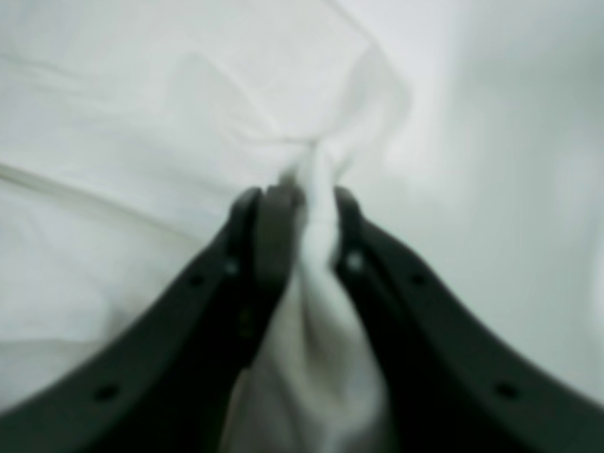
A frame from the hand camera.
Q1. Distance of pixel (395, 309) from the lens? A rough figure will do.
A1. 0.08 m

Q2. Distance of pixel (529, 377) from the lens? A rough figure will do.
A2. 0.06 m

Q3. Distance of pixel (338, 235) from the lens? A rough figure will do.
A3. 0.10 m

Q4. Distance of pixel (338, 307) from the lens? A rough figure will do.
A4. 0.09 m

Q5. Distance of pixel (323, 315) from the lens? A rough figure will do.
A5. 0.09 m

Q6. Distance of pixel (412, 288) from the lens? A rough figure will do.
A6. 0.08 m

